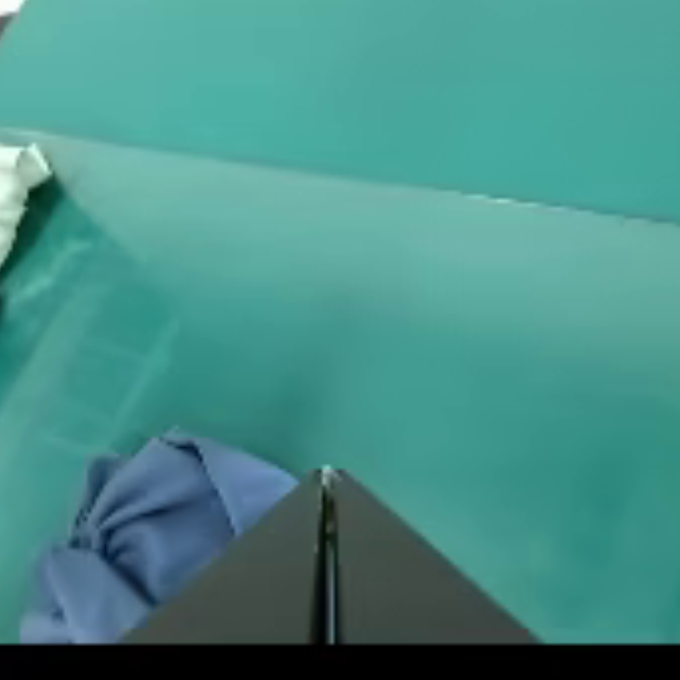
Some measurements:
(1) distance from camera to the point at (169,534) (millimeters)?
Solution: ~654 millimeters
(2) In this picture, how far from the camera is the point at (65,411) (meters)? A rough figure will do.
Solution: ~0.79 meters
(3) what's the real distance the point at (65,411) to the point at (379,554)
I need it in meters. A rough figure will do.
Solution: ~0.70 meters
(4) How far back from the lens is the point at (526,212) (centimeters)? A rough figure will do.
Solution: ~75 centimeters
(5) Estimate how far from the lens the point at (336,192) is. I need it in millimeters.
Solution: ~817 millimeters
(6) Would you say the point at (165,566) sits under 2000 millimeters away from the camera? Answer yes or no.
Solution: yes
